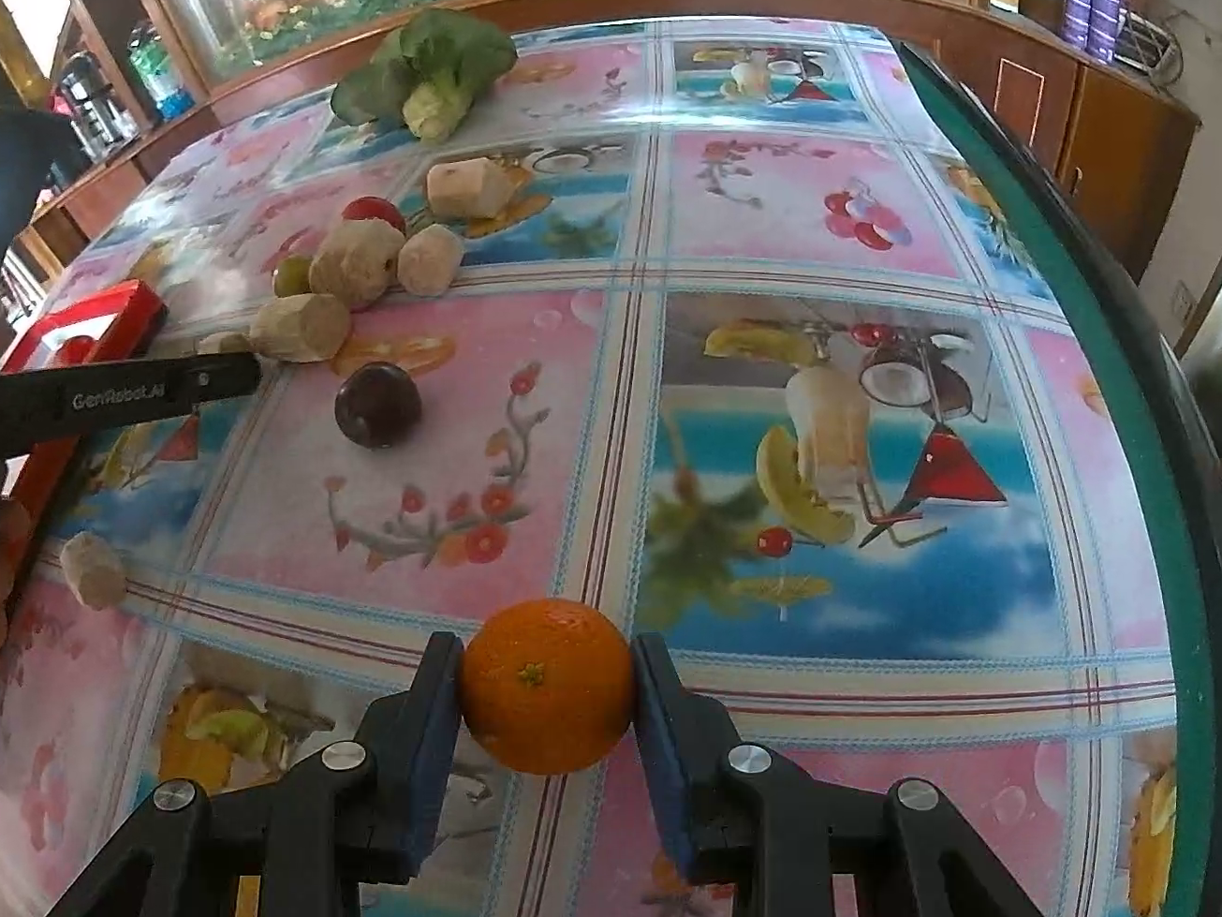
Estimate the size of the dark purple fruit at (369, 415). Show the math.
Actual size ≈ 2.8 cm
Edges: (349, 438), (407, 373)
Size in pixels = √((407 − 349)² + (438 − 373)²) = 87 px
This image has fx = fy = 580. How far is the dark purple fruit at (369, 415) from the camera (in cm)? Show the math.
Distance from the camera = focal length × actual size / size in pixels = 580 × 2.8 / 87 = 18.7 cm
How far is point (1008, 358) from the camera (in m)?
0.148
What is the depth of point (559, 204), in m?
0.241
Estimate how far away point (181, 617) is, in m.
0.168
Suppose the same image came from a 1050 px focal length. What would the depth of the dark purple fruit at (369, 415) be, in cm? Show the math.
Distance from the camera = focal length × actual size / size in pixels = 1050 × 2.8 / 87 = 33.8 cm
